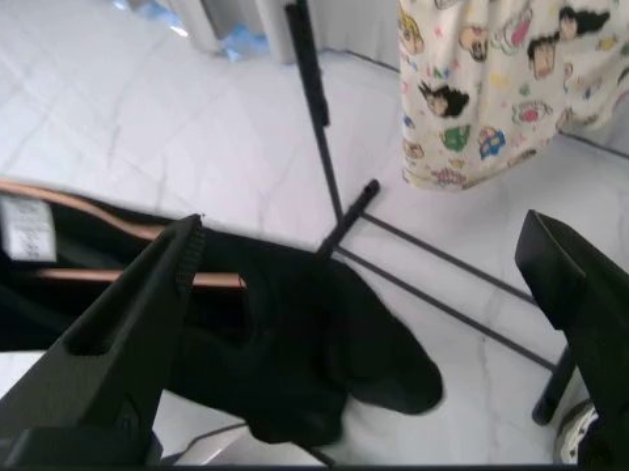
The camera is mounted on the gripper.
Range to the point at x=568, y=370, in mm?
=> 994 millimetres from the camera.
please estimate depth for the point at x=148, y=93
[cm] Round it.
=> About 180 centimetres.
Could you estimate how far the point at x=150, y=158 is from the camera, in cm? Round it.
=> Its depth is about 162 centimetres.
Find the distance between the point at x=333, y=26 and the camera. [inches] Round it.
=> Approximately 63 inches.
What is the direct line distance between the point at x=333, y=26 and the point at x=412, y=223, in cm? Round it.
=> About 84 centimetres, straight-line.
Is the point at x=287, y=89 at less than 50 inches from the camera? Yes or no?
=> no
